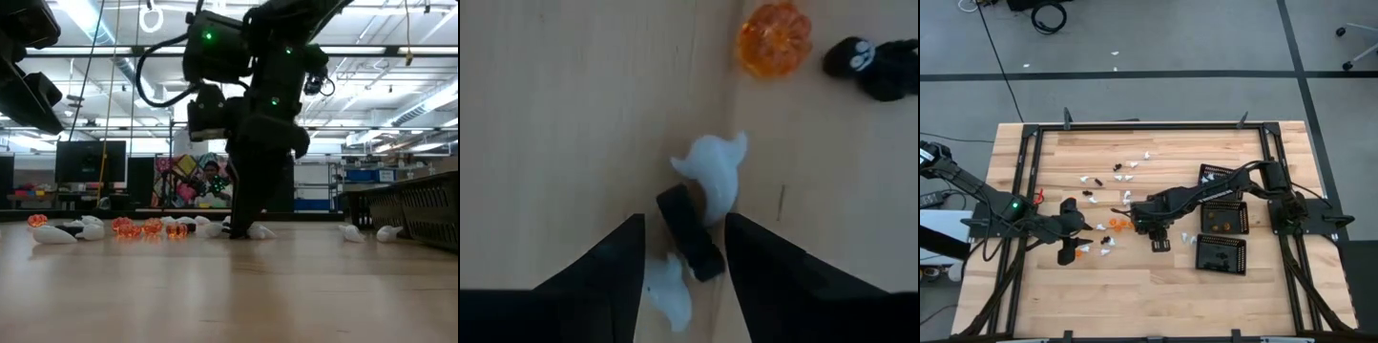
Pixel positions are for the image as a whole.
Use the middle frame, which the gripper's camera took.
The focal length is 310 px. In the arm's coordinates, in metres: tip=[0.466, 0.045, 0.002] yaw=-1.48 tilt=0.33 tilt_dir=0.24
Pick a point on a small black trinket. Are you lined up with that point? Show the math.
Small black trinket: pixel (690, 233)
Going straight down, the gripper lands at: (682, 225)
Offset right in the picture ≈ 0.003 m
Offset up in the picture ≈ -0.001 m
Picture right, in the arm's axes = (cos(yaw), sin(yaw)) = (cos(-1.48), sin(-1.48)) = (0.091, -0.996)
Picture up, in the arm's axes = (-sin(yaw), cos(yaw)) = (0.996, 0.091)
Move = offset right × picture right + offset up × picture up = 0.003 × (0.091, -0.996) + (-0.001) × (0.996, 0.091) = (-0.001, -0.003) m
New position = tip + move = (0.466, 0.045) + (-0.001, -0.003) = (0.465, 0.042) m
Length of the move = √((-0.001)² + (-0.003)²) = 0.003 m
Lined up (within 0.02 m)? 0.003 < 0.02, so yes
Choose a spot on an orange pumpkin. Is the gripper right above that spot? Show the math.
Orange pumpkin: pixel (773, 38)
Going straight down, the gripper lands at: (682, 225)
Offset right in the picture ≈ 0.029 m
Offset up in the picture ≈ 0.063 m
Picture right, in the arm's axes = (cos(yaw), sin(yaw)) = (cos(-1.48), sin(-1.48)) = (0.091, -0.996)
Picture up, in the arm's axes = (-sin(yaw), cos(yaw)) = (0.996, 0.091)
Move = offset right × picture right + offset up × picture up = 0.029 × (0.091, -0.996) + 0.063 × (0.996, 0.091) = (0.065, -0.023) m
New position = tip + move = (0.466, 0.045) + (0.065, -0.023) = (0.531, 0.022) m
Length of the move = √(0.065² + (-0.023)²) = 0.069 m
Lined up (within 0.02 m)? 0.069 ≥ 0.02, so no
